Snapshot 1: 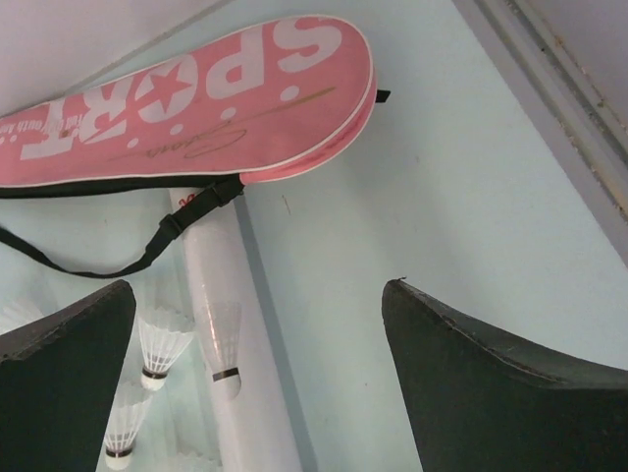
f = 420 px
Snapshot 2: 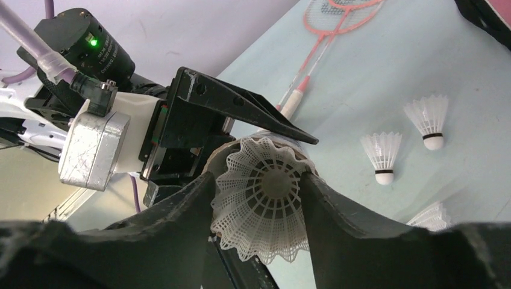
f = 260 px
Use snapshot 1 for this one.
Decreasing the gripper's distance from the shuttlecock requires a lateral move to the left.
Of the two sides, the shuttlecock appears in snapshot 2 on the right.
